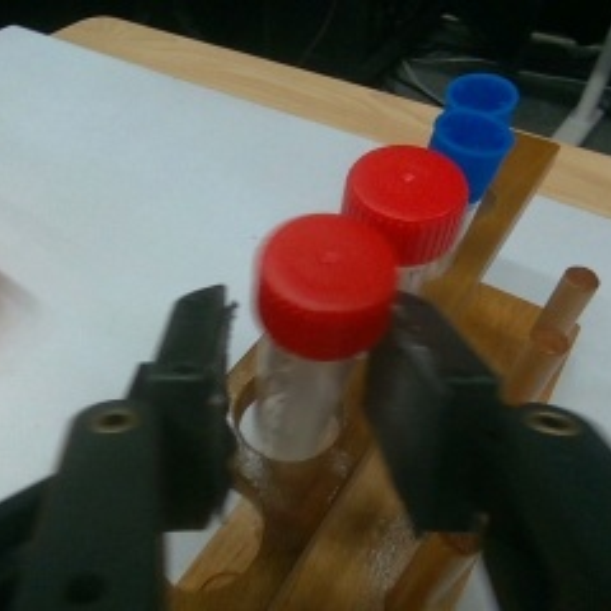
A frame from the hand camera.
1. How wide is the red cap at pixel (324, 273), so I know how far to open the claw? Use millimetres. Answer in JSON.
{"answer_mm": 16}
